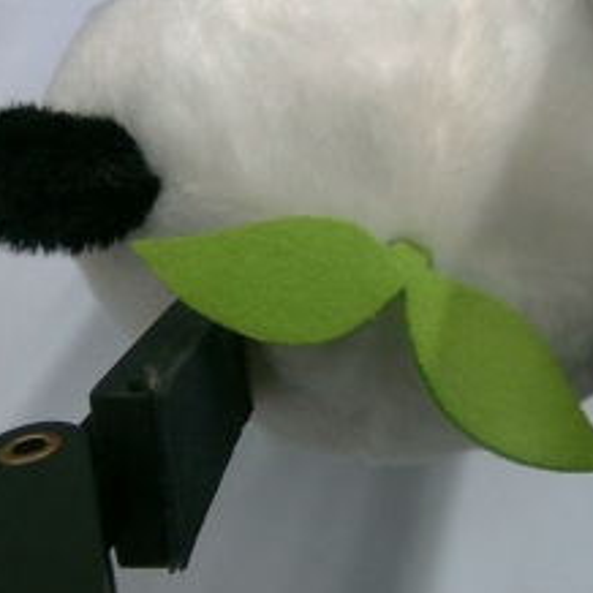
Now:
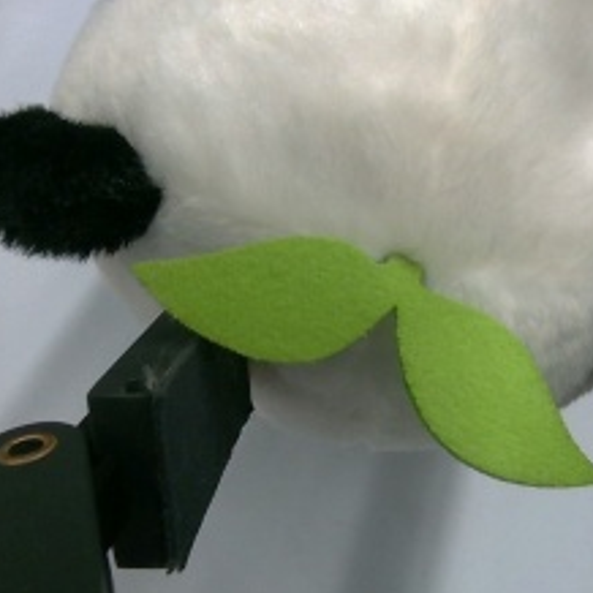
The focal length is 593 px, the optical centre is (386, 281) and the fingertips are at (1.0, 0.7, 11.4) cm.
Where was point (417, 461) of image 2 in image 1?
[413, 477]
